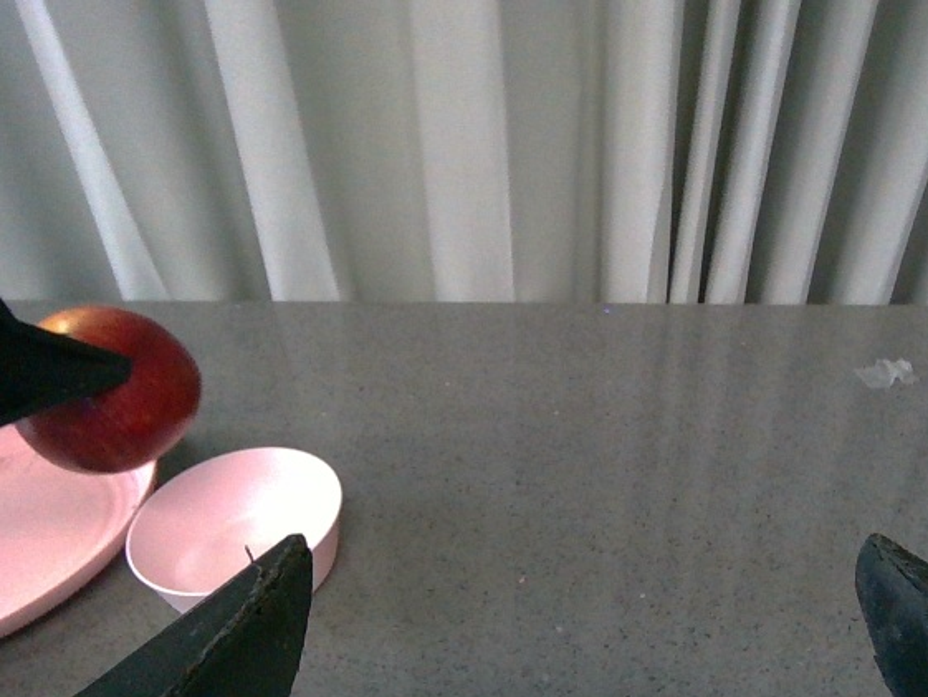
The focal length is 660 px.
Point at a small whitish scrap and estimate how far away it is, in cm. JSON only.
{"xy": [880, 376], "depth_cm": 59.1}
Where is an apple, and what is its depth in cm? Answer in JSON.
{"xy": [119, 429], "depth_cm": 24.5}
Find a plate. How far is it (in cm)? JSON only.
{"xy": [63, 520], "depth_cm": 43.2}
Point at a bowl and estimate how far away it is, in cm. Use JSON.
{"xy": [237, 504], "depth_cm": 42.8}
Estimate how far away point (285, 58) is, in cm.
58.2
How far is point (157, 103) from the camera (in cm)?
61.2
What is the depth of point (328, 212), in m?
0.673
